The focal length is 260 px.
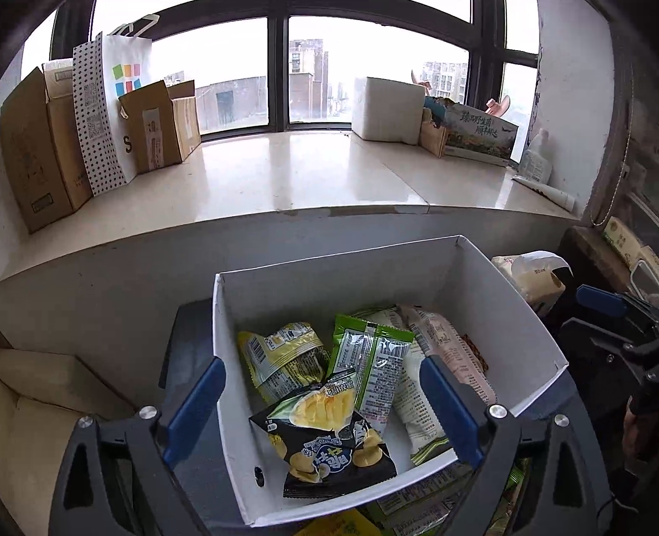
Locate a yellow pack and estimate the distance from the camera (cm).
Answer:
[279,352], 22.4 cm

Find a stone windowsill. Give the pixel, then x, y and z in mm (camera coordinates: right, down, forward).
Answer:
(296,176), at (-52, -145, 386)

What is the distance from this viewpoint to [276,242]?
1.039 feet

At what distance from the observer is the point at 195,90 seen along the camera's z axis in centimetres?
56.8

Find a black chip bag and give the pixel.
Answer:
(329, 439)

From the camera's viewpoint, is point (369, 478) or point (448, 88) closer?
point (369, 478)

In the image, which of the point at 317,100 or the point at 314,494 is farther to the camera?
the point at 317,100

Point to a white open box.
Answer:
(287, 285)

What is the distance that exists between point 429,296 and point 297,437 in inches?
9.83

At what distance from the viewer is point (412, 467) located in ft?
0.60

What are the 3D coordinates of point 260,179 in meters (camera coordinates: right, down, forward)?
(-0.107, -0.139, 0.374)

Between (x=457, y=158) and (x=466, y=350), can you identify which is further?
(x=457, y=158)

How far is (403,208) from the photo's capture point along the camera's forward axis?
1.071ft

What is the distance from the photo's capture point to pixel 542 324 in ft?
0.60

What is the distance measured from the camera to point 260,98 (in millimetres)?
645

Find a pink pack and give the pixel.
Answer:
(450, 352)

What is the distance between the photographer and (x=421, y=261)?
11.39 inches

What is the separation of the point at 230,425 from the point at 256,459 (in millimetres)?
67

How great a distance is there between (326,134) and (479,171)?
0.42 m

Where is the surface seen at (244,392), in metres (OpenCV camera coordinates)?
(-0.081, 0.118, 0.215)

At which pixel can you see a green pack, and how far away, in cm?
(371,364), 22.3 cm

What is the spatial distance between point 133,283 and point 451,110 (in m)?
0.76

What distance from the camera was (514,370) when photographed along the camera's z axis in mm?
216
